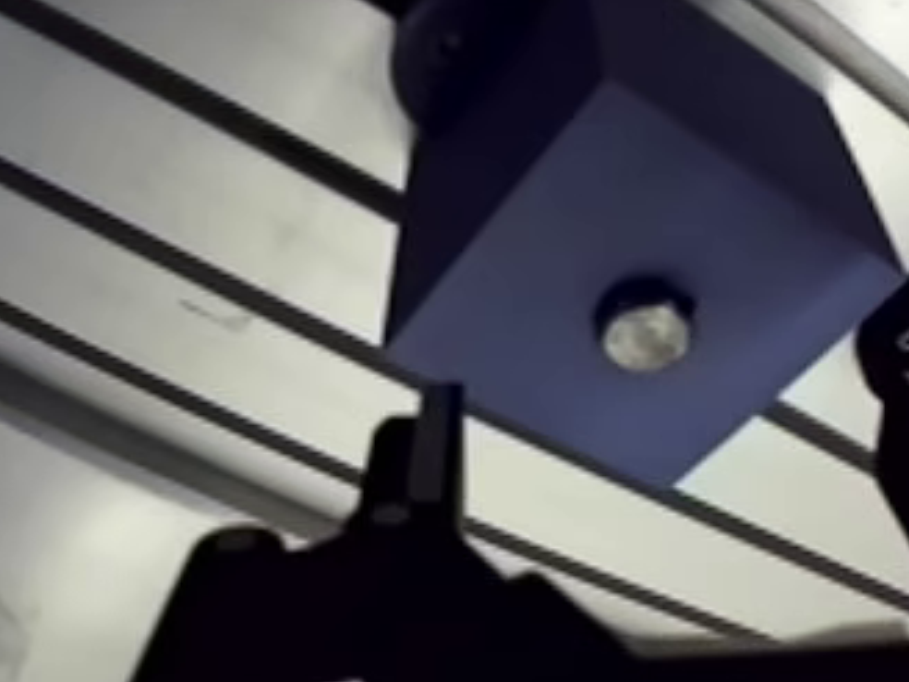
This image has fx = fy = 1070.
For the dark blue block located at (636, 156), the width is ten centimetres.
